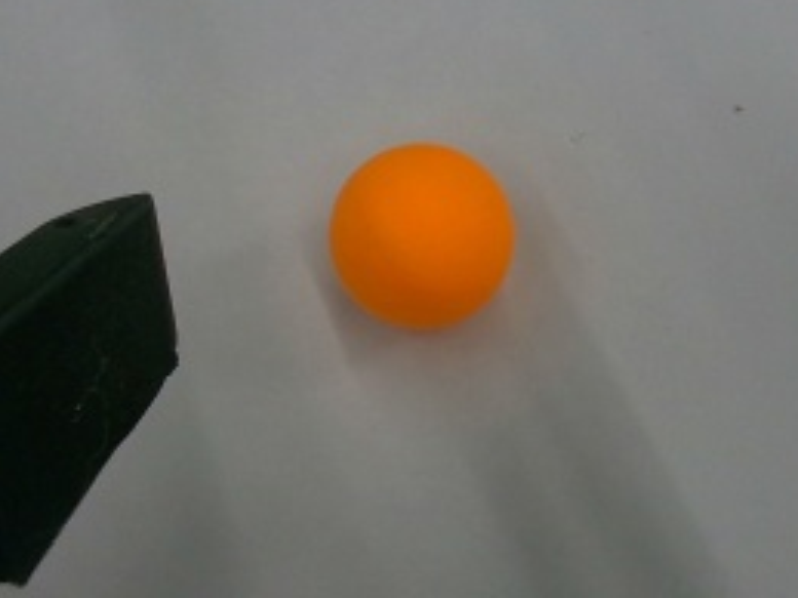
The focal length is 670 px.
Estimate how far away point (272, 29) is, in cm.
19.4
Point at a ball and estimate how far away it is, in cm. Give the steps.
Location: (420, 235)
Edge pixels: (328, 235), (513, 235)
Apparent span = 513 - 328 = 185 px
Actual span: about 3.9 cm
Depth = focal length * actual span / apparent span = 670 * 3.9 / 185 = 14.1 cm
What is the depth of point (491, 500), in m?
0.146
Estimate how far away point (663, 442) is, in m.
0.151
